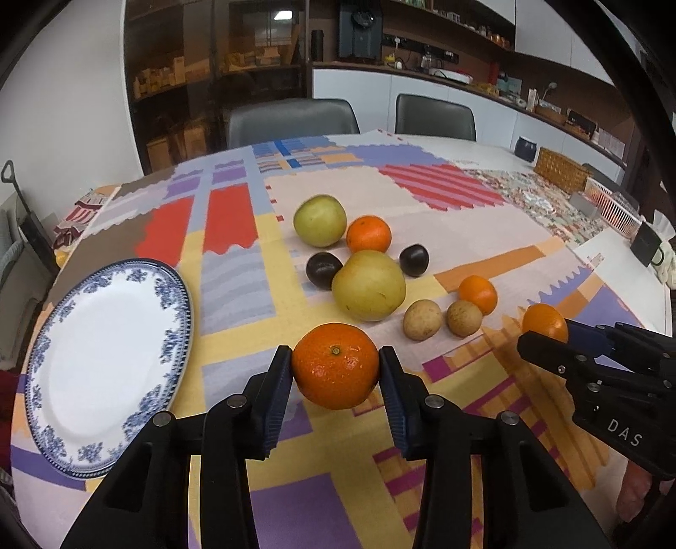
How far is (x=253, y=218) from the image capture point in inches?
11.44

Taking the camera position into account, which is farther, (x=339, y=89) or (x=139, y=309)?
(x=339, y=89)

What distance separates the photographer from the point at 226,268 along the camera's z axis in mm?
226

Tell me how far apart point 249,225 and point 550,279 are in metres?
0.359

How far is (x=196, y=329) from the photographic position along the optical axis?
17.8 cm

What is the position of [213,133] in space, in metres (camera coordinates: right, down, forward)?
(-0.606, -0.770, 1.027)

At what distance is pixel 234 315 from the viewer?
189 mm

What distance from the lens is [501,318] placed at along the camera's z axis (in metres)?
0.190

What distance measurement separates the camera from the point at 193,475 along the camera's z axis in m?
0.104

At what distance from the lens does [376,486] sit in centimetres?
10.8

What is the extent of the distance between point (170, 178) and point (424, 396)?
1.896 ft

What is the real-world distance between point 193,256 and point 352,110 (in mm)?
675

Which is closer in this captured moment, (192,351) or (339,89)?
(192,351)

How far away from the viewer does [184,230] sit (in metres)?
0.277

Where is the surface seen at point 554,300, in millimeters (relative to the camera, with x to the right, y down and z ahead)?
(237, 14, 206)

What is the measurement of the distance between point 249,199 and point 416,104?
33.27 inches

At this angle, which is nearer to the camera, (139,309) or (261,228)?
(139,309)

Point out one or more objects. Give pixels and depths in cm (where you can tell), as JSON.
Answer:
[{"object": "mandarin", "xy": [335, 365], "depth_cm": 10.2}, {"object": "bare plate", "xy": [102, 363]}]
